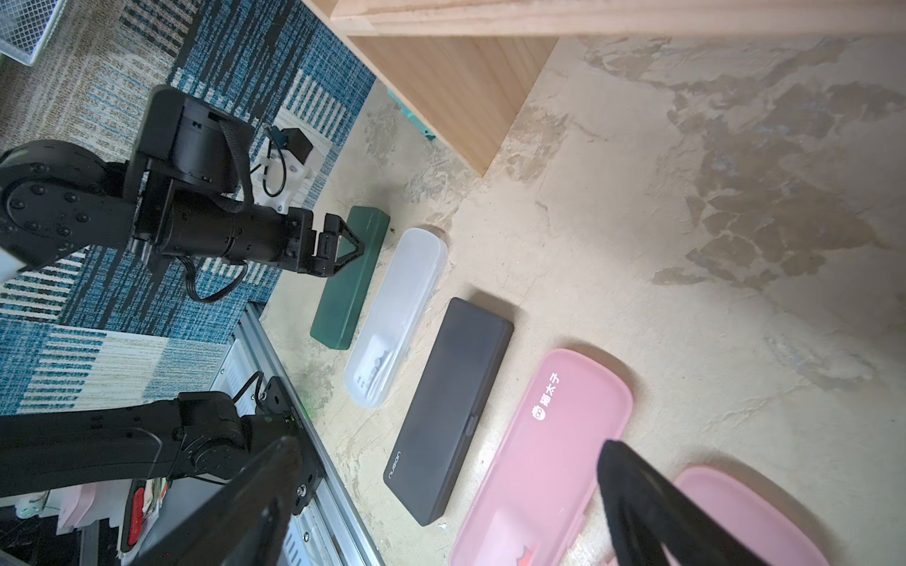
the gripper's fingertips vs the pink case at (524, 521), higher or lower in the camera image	higher
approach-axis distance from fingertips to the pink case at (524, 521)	85 mm
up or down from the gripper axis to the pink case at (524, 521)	down
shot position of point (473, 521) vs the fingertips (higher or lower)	lower
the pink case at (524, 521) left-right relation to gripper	right
